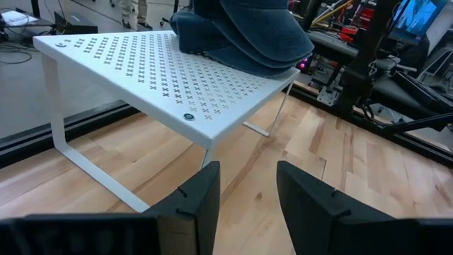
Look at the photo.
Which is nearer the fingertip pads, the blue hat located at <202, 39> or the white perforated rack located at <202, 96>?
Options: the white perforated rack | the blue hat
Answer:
the white perforated rack
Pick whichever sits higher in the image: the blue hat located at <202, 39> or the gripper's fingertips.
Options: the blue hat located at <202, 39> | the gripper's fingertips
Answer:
the blue hat located at <202, 39>
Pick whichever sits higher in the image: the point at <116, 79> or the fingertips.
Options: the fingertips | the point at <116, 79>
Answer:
the point at <116, 79>
